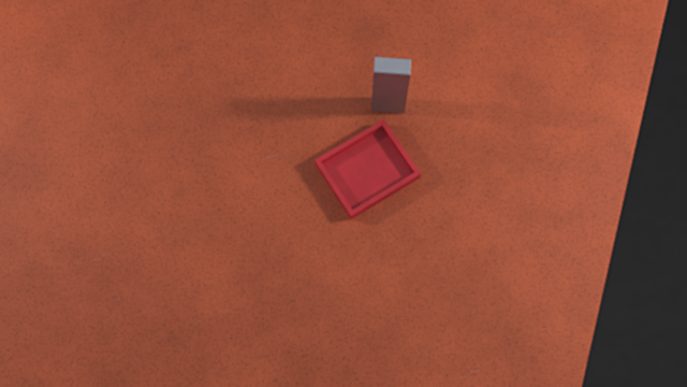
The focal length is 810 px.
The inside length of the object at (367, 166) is 2.5 inches.
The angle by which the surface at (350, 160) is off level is 0°.
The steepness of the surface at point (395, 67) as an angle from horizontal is 1°.
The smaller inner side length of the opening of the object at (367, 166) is 2.0 inches.
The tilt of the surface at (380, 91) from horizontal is 90°.
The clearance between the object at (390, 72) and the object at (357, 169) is 0.5 inches.
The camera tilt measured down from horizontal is 73°.
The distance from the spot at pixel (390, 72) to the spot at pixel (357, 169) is 3.9 inches.
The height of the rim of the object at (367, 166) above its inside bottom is 0.3 inches.
